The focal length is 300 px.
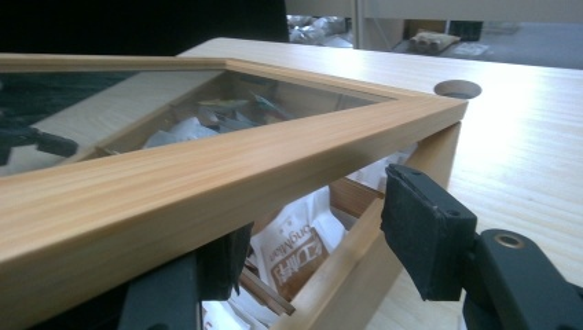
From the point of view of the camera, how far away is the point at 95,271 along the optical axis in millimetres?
50

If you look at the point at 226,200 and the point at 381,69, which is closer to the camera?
the point at 226,200

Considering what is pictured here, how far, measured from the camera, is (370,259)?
0.443 feet

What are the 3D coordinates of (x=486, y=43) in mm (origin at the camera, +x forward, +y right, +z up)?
(1726, 1135, 709)

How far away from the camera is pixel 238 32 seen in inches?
49.67

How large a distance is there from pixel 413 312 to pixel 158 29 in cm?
114.7

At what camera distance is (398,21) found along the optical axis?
5.838 ft

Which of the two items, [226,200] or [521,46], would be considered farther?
[521,46]

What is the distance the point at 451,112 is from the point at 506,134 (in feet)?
0.478

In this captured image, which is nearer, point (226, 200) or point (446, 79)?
point (226, 200)

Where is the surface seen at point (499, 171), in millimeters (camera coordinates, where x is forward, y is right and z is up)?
(243, 171, -5)

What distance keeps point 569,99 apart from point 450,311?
270mm

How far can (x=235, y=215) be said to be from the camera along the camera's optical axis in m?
0.068

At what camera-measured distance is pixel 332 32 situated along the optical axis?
7.122ft

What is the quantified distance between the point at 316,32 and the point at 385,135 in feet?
7.463

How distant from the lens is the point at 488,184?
23.4 cm

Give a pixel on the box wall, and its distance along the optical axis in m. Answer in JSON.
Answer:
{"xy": [358, 268], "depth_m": 0.126}

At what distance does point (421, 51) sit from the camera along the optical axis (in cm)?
181.5
